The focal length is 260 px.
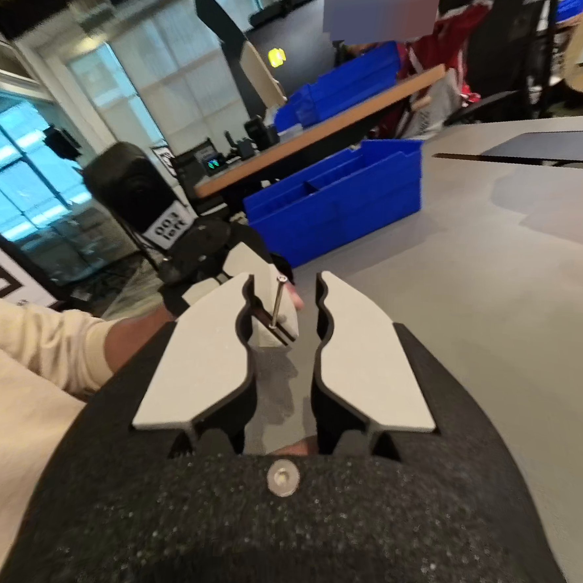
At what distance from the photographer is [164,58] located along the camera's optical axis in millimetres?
3840

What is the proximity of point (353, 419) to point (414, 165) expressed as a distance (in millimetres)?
425

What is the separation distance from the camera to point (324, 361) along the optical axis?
7.8 cm

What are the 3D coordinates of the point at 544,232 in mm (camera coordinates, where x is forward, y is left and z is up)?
(292, -272, 63)

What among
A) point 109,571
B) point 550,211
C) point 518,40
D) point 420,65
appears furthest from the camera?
point 518,40

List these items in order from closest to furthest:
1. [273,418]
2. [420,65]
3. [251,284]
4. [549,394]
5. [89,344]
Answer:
1. [251,284]
2. [549,394]
3. [273,418]
4. [89,344]
5. [420,65]

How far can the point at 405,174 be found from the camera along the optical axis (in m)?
0.398

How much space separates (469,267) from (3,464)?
51.5 cm

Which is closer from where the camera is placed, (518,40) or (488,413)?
(488,413)

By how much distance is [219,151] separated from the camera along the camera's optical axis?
446.5 cm

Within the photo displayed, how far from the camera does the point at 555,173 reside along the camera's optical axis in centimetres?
37.5

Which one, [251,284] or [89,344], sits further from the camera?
[89,344]

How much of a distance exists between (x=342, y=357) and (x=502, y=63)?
165.5 centimetres

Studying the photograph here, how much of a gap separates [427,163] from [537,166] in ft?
0.739

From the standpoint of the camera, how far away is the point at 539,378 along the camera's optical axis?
0.183m

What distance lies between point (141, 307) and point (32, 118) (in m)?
3.281

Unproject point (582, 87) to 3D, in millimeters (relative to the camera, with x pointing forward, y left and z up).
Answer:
(253, -268, 187)

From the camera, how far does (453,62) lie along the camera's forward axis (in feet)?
3.039

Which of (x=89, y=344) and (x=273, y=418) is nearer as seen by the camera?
(x=273, y=418)

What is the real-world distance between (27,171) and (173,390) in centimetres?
547.3

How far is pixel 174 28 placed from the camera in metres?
3.692

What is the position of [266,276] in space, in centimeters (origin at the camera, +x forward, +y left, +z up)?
(17.8, 1.7, 0.9)

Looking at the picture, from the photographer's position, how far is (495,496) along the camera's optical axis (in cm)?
5.1
